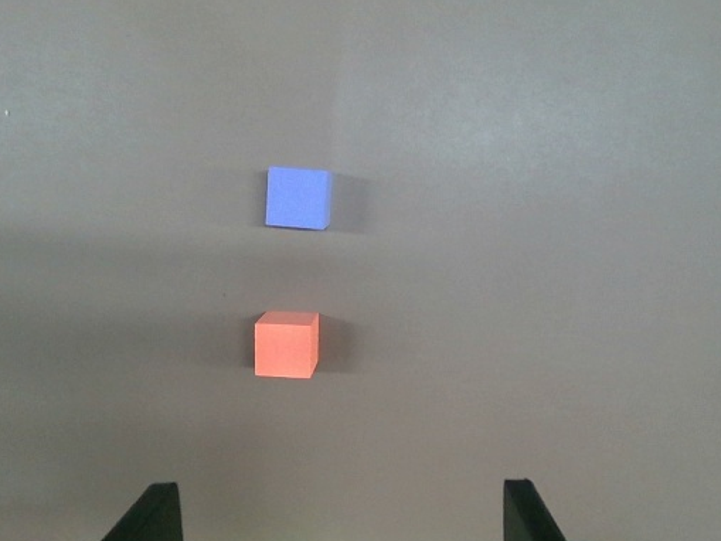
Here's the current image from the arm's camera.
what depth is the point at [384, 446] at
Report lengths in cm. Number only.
67.8
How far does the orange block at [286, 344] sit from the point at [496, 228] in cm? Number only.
26.9
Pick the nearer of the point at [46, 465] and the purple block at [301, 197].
purple block at [301, 197]
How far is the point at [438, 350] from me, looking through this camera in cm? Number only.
65.2
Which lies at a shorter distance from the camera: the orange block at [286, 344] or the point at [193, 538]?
orange block at [286, 344]
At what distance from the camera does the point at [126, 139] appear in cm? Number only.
63.4
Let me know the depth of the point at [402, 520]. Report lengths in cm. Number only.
69.5
